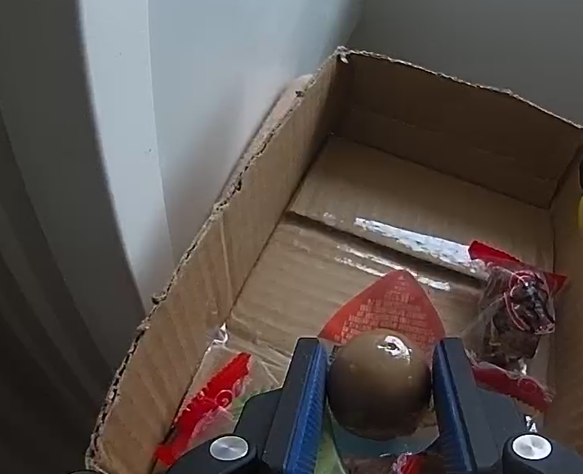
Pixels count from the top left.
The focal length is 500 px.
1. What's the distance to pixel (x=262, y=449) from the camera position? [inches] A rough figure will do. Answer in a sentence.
The distance between the lens and pixel (x=262, y=449) is 3 inches.
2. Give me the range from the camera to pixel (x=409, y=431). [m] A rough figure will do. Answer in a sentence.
Measured from the camera, pixel (x=409, y=431) is 0.10 meters away.
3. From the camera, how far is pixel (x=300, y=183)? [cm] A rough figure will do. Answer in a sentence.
From where the picture was taken, pixel (x=300, y=183) is about 28 centimeters away.
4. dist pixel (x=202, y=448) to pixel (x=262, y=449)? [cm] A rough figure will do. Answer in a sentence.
The segment joining pixel (x=202, y=448) and pixel (x=262, y=449) has a length of 1 centimeter.
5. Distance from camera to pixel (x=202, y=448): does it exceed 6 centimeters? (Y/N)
Y
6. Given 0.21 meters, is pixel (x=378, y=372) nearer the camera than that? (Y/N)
Y
